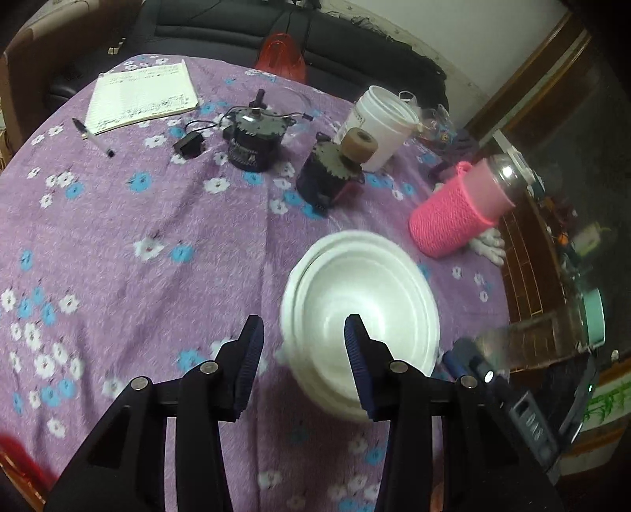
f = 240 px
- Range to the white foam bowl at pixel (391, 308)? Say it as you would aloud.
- Twenty-two centimetres
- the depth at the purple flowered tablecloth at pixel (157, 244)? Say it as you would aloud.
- Eighteen centimetres
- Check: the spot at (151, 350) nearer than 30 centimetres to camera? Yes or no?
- Yes
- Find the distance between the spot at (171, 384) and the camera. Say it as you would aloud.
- Seven centimetres
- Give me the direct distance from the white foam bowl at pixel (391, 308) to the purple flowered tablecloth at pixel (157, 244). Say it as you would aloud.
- Twenty-two centimetres
